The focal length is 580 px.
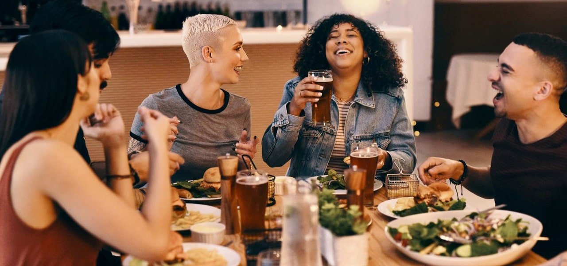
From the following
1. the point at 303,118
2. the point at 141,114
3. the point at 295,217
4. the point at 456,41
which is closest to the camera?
the point at 295,217

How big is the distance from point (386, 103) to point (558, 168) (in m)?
0.97

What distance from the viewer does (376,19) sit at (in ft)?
22.3

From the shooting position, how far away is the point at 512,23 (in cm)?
689

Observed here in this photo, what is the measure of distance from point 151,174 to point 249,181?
32cm

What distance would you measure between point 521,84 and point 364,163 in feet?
2.02

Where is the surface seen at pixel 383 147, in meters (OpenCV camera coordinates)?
(0.46, 0.07, 2.66)

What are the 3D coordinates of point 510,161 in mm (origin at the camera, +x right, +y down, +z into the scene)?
(809, 102, 2076)

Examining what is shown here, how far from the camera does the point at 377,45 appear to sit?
2.85m

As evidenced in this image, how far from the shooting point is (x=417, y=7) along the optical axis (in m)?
6.63

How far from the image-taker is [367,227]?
1767mm

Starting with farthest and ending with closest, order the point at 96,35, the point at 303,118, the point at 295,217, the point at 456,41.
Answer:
the point at 456,41, the point at 303,118, the point at 96,35, the point at 295,217

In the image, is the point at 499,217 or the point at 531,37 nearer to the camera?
the point at 499,217

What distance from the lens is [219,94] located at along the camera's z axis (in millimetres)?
2754

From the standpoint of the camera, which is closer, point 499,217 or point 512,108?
point 499,217

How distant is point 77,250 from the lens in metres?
1.50

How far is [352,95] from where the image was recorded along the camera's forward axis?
278cm

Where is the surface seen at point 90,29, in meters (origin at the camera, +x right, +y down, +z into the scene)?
(-0.66, -0.35, 1.98)

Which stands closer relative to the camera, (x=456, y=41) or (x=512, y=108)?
(x=512, y=108)

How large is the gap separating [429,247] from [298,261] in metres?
0.37

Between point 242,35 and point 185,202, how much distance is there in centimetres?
186

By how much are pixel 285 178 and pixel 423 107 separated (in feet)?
16.2

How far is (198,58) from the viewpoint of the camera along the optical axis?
8.96 feet
